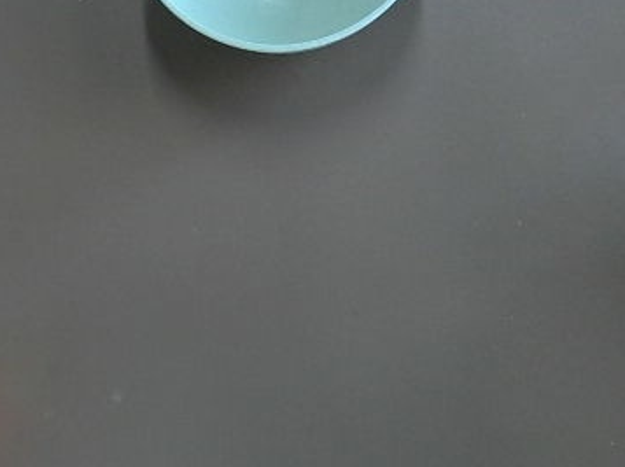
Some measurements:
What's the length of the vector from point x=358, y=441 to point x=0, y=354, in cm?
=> 18.1
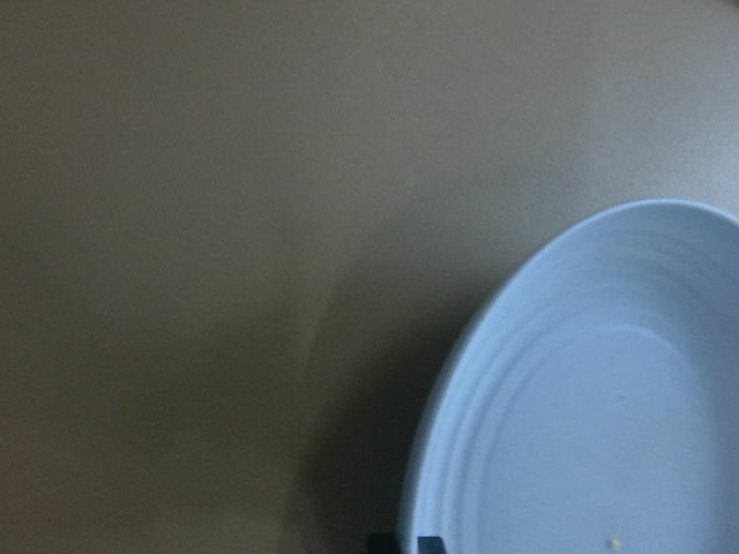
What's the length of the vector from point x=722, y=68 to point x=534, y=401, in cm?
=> 21.7
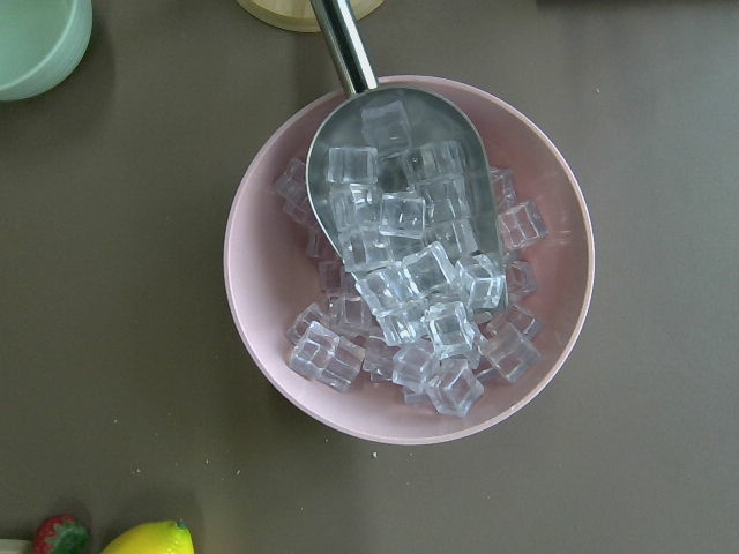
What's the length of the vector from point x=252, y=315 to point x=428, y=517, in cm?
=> 19.6
